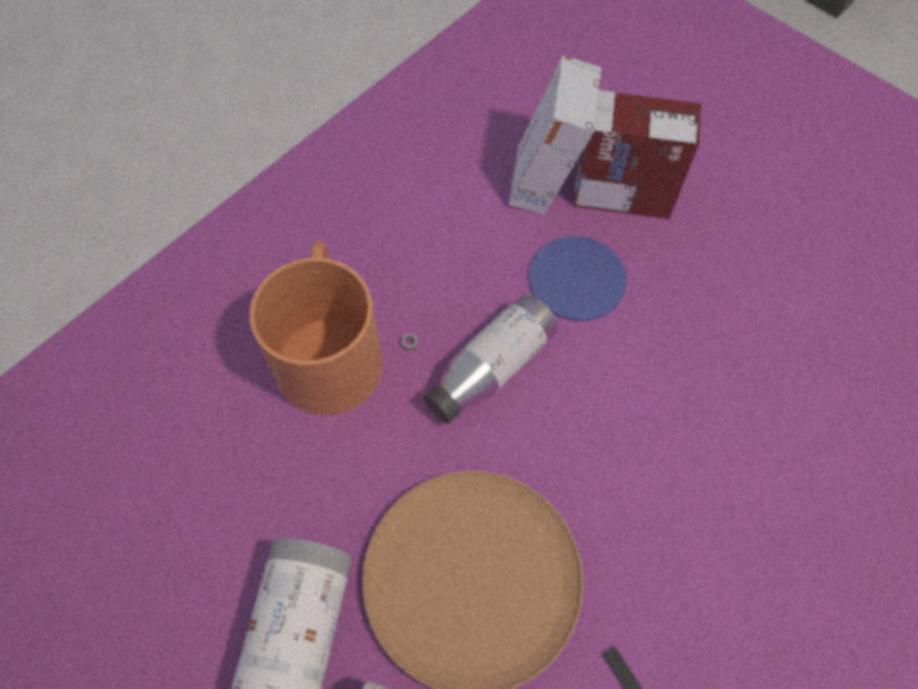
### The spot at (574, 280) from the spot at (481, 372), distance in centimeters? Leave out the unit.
14.2

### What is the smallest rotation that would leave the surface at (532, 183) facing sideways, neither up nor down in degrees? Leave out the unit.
0

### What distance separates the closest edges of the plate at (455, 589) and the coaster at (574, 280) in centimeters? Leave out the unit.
15.6

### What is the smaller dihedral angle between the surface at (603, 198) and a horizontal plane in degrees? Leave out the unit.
90

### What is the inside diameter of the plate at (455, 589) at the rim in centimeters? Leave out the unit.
15.8

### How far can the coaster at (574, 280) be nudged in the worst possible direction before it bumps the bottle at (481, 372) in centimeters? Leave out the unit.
1.8

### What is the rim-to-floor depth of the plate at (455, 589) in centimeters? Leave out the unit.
1.0

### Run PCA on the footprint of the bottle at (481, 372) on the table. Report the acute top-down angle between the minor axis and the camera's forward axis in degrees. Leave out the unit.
46

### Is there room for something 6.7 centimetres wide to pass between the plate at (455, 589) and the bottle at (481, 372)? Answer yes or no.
No

